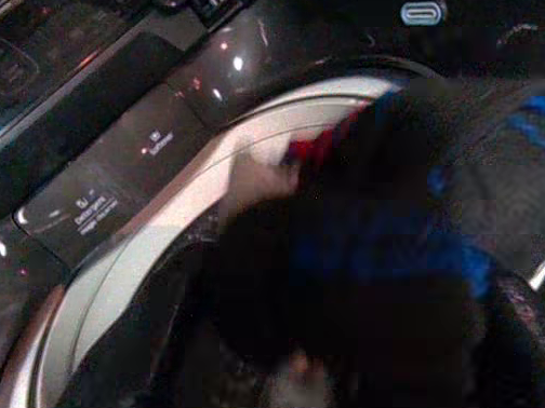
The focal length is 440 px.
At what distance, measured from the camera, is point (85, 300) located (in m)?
0.443

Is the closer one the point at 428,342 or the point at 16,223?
the point at 428,342

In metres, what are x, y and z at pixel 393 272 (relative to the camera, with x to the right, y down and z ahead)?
(0.017, 0.010, 0.062)

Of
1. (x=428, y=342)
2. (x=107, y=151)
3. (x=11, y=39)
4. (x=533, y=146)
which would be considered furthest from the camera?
(x=107, y=151)

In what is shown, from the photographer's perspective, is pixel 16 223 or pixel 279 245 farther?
pixel 16 223

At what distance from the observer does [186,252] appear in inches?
3.22

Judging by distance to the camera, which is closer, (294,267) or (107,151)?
(294,267)

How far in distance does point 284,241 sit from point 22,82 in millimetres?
367

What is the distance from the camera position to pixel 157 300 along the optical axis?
7.6 cm

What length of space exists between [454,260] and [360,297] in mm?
15

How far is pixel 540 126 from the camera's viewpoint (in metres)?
0.106

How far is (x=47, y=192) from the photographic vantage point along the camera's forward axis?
401mm

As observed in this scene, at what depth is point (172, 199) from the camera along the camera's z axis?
47.3 cm

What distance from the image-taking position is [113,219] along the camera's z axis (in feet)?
1.416

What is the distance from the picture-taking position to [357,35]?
1.274 feet

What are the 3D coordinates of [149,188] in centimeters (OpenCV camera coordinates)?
(-12.3, -1.4, 44.6)

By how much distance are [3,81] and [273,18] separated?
236 millimetres

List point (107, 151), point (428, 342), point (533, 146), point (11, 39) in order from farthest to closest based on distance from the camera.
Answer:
point (107, 151) > point (11, 39) > point (533, 146) > point (428, 342)

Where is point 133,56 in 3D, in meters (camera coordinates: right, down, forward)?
(-0.122, -0.129, 0.394)

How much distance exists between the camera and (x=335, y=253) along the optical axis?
0.065 m

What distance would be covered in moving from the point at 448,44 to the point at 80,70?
29.4 centimetres

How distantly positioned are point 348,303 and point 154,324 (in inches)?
1.28

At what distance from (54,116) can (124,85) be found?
65 millimetres
